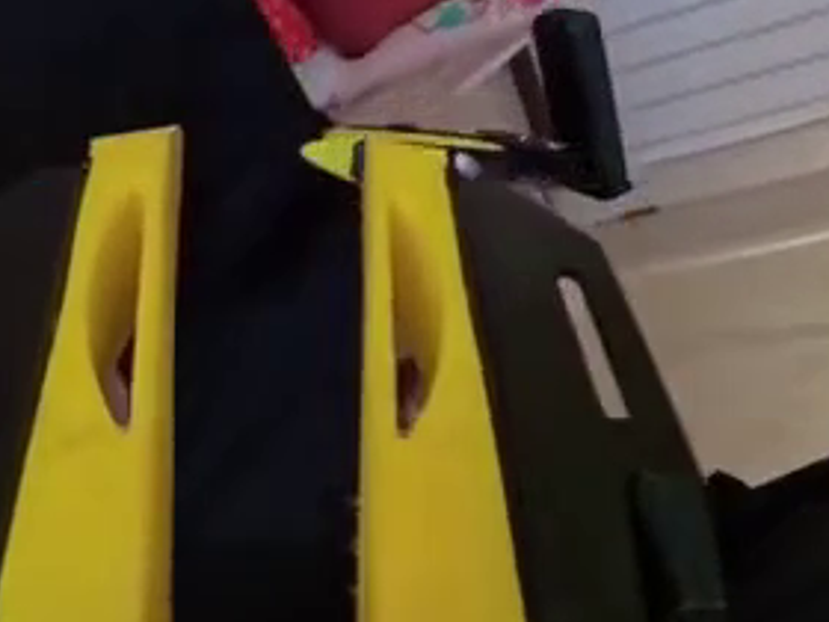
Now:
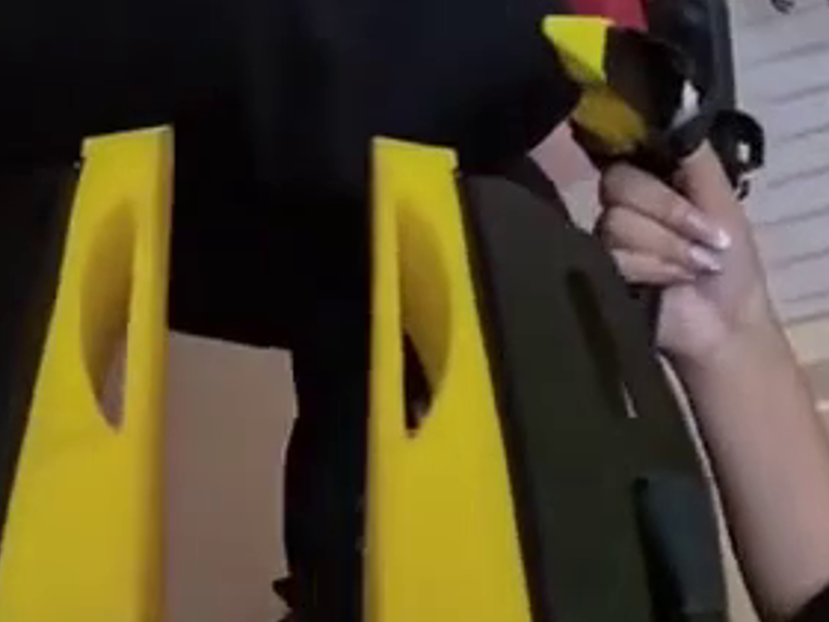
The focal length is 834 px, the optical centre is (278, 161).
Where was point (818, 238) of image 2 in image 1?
[816, 40]
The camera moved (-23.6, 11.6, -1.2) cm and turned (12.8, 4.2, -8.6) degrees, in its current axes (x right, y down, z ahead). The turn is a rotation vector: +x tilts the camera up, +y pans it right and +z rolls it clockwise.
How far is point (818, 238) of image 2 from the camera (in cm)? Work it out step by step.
In image 1: (816, 40)
Lens distortion: too large to triangulate
Depth ≈ 212.7 cm
